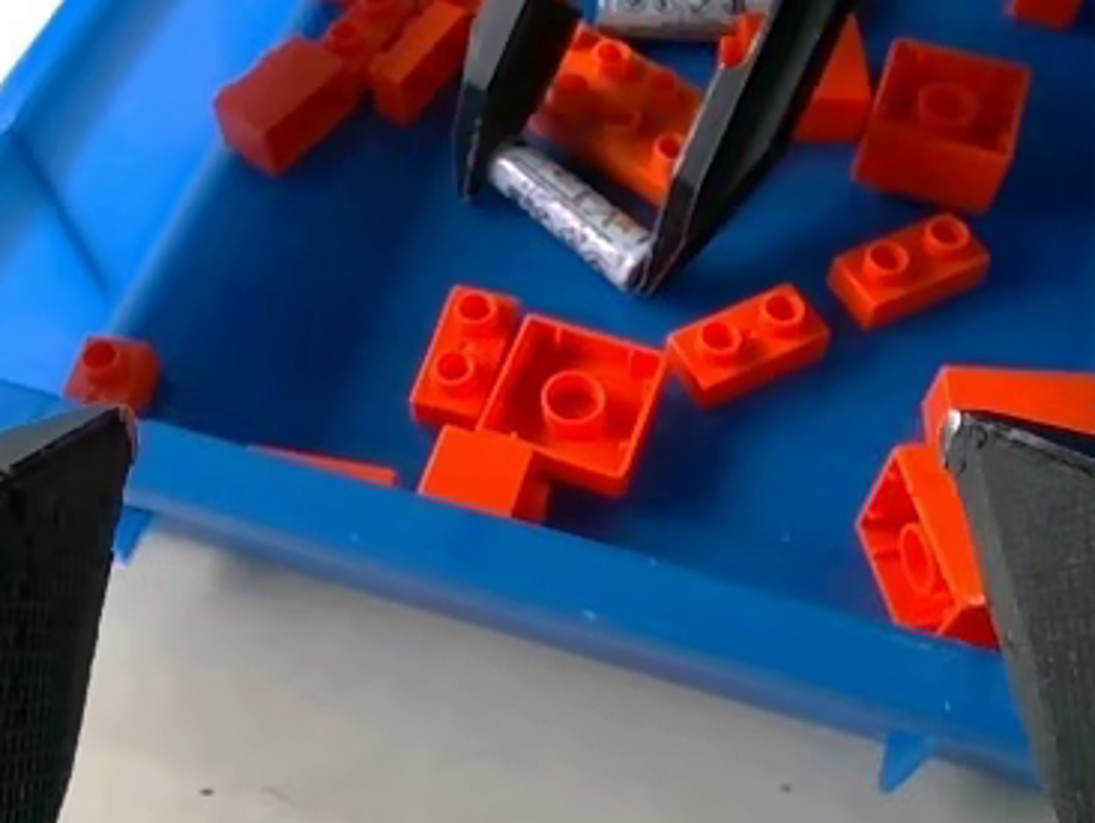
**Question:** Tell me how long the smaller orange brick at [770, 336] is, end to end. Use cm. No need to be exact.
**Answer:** Best guess, 3 centimeters.

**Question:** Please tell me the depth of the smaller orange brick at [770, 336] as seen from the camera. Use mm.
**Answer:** Maybe 227 millimeters.

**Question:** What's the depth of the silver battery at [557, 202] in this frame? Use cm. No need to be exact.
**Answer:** 25 centimeters, roughly.

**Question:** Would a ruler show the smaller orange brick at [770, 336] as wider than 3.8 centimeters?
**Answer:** No.

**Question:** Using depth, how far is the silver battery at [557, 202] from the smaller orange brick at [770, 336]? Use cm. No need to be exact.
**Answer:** They're about 5 centimeters apart.

